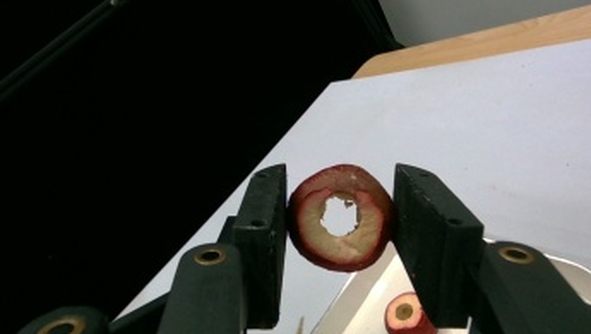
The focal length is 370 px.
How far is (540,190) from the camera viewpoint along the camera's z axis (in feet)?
0.785

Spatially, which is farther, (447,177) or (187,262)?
(447,177)

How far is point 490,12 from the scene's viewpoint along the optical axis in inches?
57.53

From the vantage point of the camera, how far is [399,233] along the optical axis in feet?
0.302

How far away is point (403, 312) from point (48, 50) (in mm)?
1228

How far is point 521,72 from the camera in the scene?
338 mm

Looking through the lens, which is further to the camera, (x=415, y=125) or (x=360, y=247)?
(x=415, y=125)

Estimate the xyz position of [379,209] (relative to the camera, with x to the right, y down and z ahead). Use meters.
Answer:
(0.018, 0.009, 0.079)

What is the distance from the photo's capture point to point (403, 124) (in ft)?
1.332

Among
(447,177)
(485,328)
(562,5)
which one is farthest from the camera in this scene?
(562,5)

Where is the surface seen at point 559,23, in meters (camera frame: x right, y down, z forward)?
(0.281, -0.153, 0.384)

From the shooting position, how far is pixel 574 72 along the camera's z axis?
294mm

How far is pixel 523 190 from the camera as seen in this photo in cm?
24.8

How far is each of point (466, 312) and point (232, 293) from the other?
0.046 m

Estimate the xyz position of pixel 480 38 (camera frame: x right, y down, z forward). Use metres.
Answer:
(0.240, -0.166, 0.472)

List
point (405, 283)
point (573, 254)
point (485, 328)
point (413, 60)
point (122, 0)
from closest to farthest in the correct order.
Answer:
point (485, 328)
point (573, 254)
point (405, 283)
point (413, 60)
point (122, 0)

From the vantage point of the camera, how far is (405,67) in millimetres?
547

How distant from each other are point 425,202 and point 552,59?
336mm

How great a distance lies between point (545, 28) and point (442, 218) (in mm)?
436

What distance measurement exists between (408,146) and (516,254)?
1.037 feet

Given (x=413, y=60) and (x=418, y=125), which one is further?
(x=413, y=60)

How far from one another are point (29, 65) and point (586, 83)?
1.263 meters

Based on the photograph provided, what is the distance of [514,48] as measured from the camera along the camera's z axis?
40.0 cm
